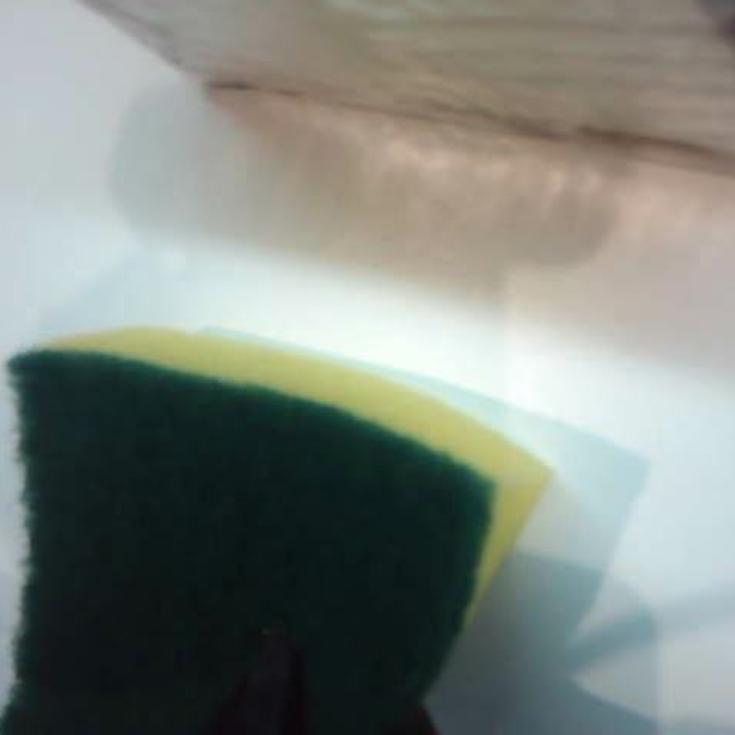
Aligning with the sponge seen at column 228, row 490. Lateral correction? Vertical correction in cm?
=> left by 1.9 centimetres and up by 0.8 centimetres
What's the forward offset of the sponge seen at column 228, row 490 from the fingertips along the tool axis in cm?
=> 2.1 centimetres
